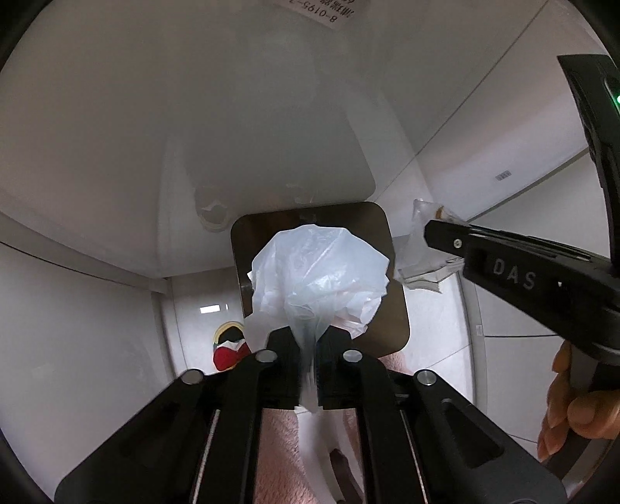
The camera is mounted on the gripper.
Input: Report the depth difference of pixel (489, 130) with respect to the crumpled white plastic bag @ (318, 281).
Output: 6.2 cm
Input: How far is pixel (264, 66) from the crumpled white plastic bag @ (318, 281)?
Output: 10.8 cm
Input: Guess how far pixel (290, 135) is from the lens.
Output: 15.2 cm
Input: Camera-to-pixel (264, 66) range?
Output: 9.0 cm
